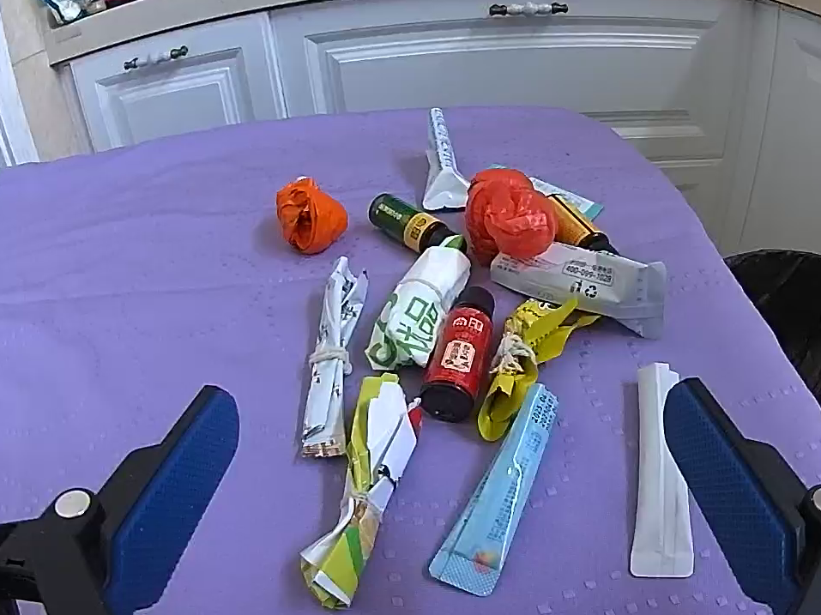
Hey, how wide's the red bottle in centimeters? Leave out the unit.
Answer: 2.4
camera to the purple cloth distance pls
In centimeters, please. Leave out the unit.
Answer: 27.5
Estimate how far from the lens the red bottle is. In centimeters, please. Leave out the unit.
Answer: 21.0
